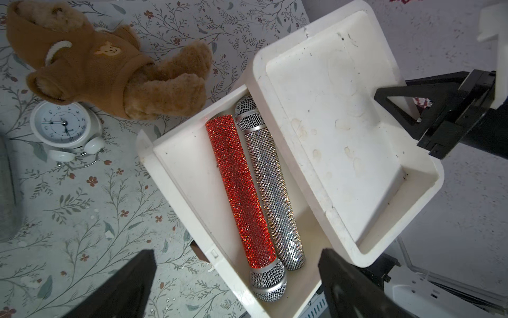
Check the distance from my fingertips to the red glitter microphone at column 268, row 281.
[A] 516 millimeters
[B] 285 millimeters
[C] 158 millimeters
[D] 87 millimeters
[C] 158 millimeters
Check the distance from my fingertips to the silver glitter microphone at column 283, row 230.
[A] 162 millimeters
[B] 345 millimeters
[A] 162 millimeters
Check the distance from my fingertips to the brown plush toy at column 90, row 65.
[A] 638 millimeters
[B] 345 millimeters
[B] 345 millimeters
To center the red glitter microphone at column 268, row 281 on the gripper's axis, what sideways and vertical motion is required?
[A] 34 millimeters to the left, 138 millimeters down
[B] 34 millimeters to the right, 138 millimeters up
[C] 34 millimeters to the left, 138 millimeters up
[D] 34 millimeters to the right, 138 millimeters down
[D] 34 millimeters to the right, 138 millimeters down
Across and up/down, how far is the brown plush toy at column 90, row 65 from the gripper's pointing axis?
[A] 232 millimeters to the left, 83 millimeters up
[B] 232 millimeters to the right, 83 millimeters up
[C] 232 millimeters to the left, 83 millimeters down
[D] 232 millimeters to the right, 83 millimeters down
[A] 232 millimeters to the left, 83 millimeters up
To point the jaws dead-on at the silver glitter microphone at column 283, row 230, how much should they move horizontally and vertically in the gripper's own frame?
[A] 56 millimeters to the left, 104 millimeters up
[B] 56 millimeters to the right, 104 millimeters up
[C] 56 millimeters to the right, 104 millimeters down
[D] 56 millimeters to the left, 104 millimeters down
[C] 56 millimeters to the right, 104 millimeters down
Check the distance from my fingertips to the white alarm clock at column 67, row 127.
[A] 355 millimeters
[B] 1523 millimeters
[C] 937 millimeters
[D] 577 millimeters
[A] 355 millimeters
